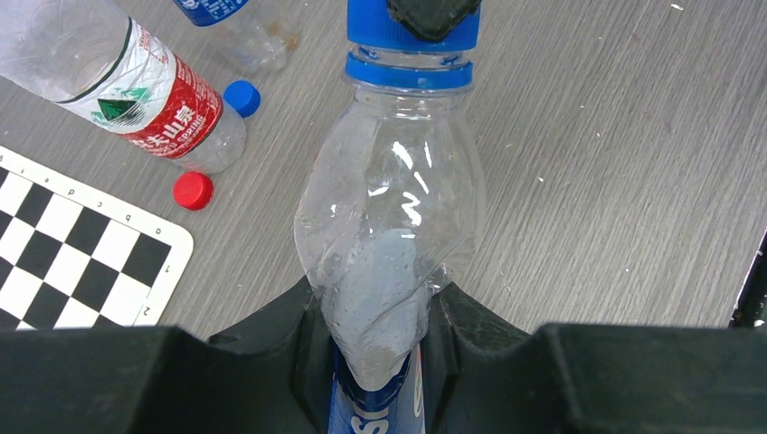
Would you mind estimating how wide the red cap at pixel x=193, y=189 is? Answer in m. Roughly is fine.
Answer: It measures about 0.03m.
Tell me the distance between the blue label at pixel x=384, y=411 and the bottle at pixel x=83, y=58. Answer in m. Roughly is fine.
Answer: Straight line: 0.22m.
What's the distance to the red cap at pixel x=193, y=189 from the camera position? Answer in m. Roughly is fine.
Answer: Roughly 0.32m from the viewpoint.
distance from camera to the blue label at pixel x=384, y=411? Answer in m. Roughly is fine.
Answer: The blue label at pixel x=384, y=411 sits about 0.11m away.
